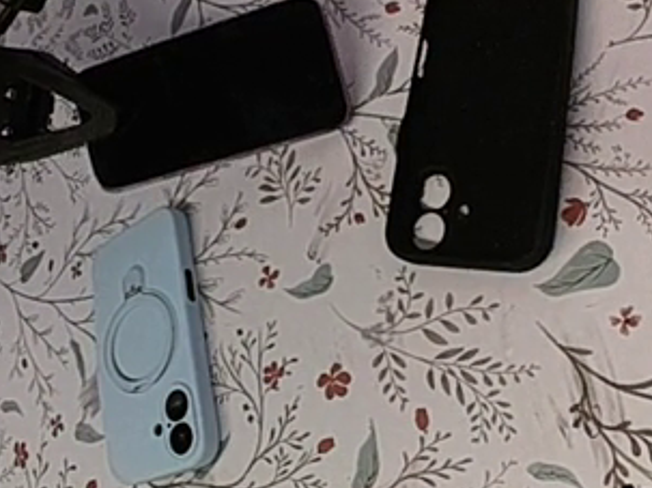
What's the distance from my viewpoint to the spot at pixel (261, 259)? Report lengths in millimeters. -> 375 millimeters.
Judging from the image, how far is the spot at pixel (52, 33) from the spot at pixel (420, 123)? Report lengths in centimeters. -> Around 39.7 centimeters, point to point.
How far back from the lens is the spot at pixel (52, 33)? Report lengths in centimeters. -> Maybe 58.2 centimeters.
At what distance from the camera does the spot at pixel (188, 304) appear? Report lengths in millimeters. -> The depth is 384 millimeters.
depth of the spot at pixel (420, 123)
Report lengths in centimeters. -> Roughly 32.8 centimeters from the viewpoint.
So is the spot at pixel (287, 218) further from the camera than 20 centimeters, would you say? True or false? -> True
